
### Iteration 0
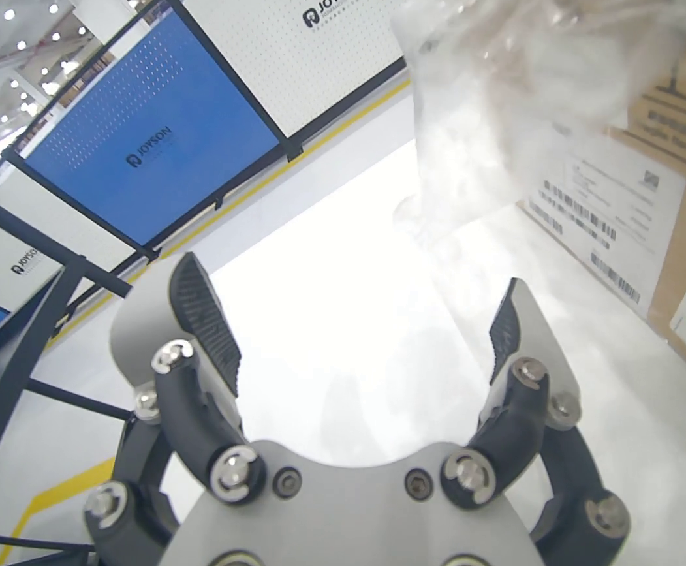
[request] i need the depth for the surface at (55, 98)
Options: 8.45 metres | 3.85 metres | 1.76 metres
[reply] 1.76 metres
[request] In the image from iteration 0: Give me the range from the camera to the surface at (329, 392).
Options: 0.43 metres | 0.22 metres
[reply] 0.22 metres

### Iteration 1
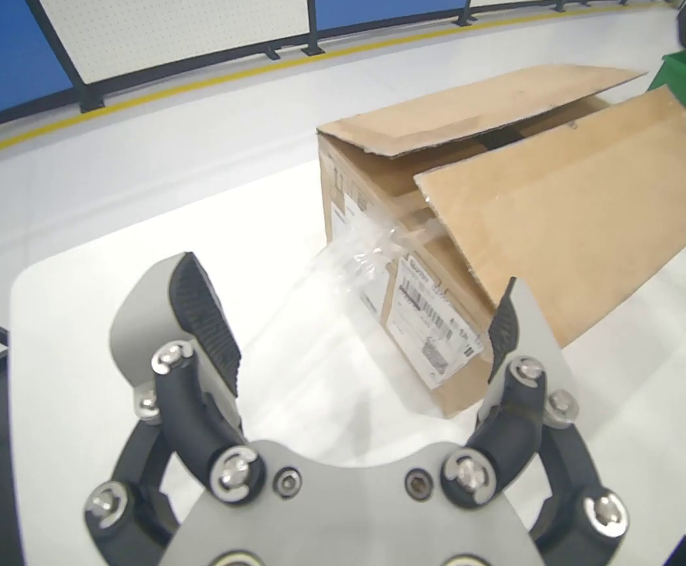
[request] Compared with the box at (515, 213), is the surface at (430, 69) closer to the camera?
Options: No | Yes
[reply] No
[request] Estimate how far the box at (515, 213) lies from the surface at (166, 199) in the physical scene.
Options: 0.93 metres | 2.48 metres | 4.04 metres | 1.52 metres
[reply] 1.52 metres

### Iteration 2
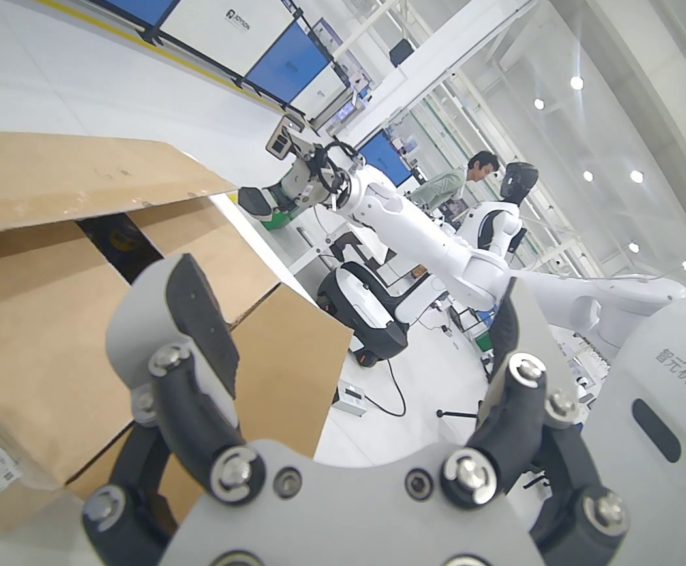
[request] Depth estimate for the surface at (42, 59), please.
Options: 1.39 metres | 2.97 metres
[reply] 1.39 metres
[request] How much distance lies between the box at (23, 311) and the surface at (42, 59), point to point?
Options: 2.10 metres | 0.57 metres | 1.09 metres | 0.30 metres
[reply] 2.10 metres
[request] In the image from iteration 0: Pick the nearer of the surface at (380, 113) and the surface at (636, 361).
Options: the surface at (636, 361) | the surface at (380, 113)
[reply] the surface at (636, 361)
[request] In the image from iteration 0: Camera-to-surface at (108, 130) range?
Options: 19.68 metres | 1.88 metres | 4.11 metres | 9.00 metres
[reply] 1.88 metres

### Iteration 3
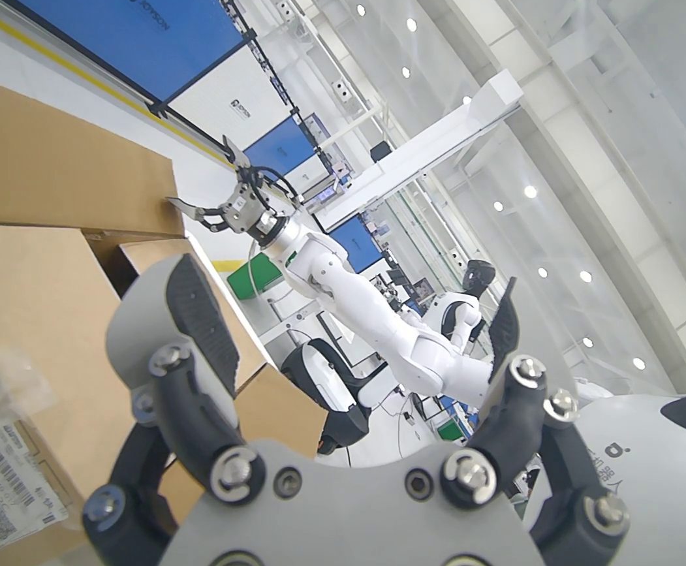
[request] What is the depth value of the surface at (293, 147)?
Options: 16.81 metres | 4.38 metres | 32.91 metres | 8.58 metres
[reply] 4.38 metres
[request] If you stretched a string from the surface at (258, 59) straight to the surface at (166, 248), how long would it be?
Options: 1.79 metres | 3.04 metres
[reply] 3.04 metres

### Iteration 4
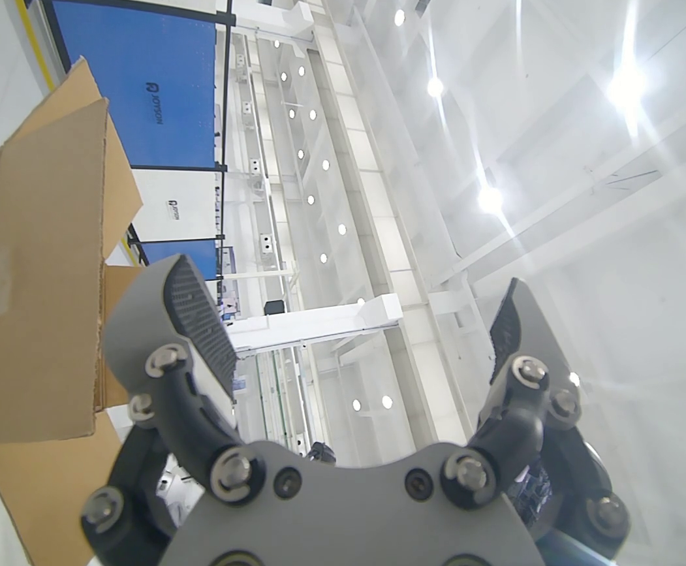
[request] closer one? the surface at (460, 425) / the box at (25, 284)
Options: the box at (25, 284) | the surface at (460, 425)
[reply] the box at (25, 284)
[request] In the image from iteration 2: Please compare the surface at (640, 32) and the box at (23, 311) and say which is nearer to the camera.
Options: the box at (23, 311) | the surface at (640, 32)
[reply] the box at (23, 311)

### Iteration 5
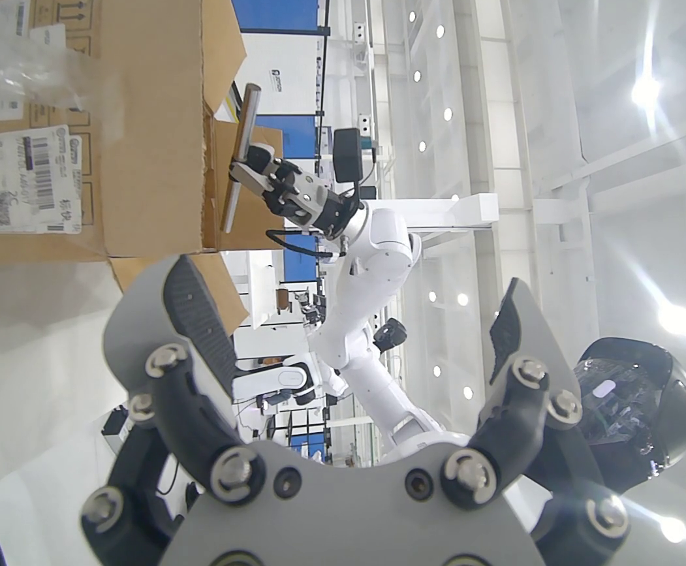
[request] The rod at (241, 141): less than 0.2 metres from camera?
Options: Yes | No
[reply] No
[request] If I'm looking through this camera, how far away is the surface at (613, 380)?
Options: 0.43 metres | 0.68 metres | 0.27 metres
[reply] 0.43 metres
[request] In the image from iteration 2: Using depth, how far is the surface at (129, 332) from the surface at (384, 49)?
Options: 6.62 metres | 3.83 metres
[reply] 6.62 metres
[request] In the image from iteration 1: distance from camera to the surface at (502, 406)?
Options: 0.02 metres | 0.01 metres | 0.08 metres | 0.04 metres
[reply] 0.08 metres
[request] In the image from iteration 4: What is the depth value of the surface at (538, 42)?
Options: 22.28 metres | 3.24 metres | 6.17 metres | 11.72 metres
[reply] 3.24 metres
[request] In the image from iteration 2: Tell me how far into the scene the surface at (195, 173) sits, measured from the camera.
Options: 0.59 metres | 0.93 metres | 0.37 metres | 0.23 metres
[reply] 0.37 metres
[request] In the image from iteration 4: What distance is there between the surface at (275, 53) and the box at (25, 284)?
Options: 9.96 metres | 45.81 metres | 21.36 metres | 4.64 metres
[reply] 9.96 metres
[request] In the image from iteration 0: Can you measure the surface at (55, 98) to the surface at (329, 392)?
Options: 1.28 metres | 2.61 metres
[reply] 2.61 metres
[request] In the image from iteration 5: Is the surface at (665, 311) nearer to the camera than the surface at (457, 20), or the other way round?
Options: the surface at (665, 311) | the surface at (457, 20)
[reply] the surface at (665, 311)
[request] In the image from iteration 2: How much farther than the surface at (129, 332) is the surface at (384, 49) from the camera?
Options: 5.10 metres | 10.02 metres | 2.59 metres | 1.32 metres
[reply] 5.10 metres
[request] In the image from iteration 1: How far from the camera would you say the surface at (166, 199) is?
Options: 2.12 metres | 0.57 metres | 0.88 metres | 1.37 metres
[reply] 1.37 metres
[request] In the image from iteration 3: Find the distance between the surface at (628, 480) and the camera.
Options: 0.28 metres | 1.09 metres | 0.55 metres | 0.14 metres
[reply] 0.28 metres
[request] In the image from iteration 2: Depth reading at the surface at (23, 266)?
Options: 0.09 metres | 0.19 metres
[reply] 0.19 metres
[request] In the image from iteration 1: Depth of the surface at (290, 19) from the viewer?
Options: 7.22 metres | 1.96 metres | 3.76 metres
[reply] 1.96 metres
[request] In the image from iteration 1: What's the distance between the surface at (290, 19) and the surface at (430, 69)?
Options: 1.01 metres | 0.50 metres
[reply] 1.01 metres
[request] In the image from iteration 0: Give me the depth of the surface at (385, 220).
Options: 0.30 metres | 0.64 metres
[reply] 0.30 metres
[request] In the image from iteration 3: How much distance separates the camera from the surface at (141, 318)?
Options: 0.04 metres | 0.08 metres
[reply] 0.08 metres
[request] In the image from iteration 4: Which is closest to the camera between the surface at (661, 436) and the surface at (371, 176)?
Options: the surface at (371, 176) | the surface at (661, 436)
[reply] the surface at (661, 436)
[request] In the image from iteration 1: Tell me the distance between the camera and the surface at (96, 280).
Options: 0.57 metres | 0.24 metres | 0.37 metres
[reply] 0.37 metres
